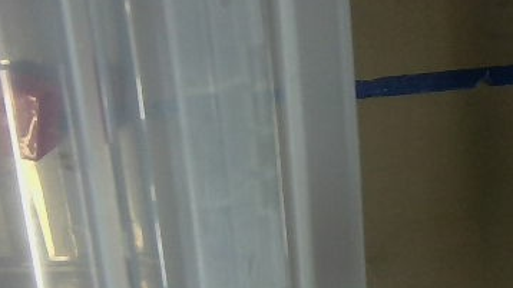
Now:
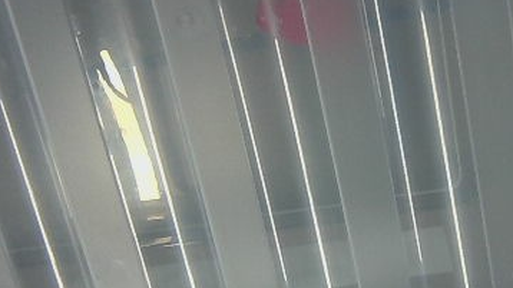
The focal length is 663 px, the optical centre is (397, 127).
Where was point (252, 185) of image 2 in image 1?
out of view
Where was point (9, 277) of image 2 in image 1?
out of view
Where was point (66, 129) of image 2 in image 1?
out of view
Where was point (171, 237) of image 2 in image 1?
out of view
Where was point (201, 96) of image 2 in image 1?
out of view
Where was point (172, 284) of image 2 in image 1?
out of view
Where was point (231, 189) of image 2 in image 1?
out of view
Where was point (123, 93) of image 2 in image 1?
out of view
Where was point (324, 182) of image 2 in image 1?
out of view
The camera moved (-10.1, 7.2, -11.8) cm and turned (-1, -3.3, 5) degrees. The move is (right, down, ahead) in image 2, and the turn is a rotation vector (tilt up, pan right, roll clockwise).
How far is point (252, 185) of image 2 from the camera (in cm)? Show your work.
In image 1: out of view, so can't triangulate
Depth ≈ 30.1 cm
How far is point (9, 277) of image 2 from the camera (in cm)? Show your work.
In image 1: out of view, so can't triangulate
Depth ≈ 31.6 cm
